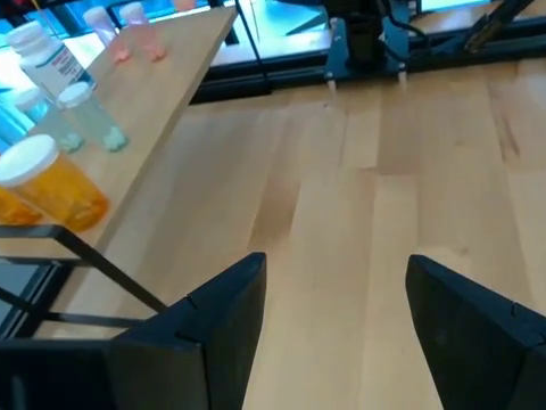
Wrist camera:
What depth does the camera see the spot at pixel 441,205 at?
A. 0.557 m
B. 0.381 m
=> B.
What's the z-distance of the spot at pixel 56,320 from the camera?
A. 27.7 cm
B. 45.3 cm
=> B.
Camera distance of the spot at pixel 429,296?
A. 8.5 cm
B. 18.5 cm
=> A.
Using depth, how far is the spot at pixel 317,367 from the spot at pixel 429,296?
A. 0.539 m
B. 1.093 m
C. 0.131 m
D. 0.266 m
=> D.
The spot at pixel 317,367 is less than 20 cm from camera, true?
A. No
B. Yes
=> A.
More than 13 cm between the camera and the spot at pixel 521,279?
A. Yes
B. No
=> A.
